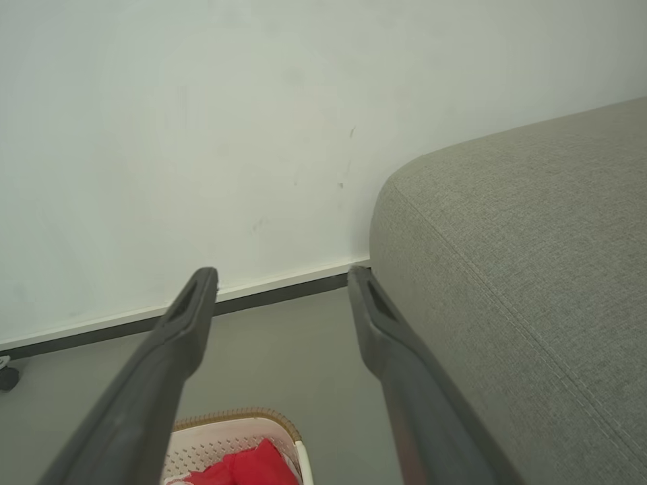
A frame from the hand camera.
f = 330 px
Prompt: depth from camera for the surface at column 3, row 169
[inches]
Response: 20.8 in.

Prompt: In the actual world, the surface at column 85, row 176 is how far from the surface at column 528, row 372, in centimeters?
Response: 69.9 cm.

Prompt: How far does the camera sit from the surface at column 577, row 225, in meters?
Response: 0.282 m.

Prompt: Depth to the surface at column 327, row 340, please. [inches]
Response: 25.5 in.

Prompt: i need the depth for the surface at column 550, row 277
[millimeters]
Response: 256 mm.

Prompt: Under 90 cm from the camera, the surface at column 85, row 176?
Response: Yes.

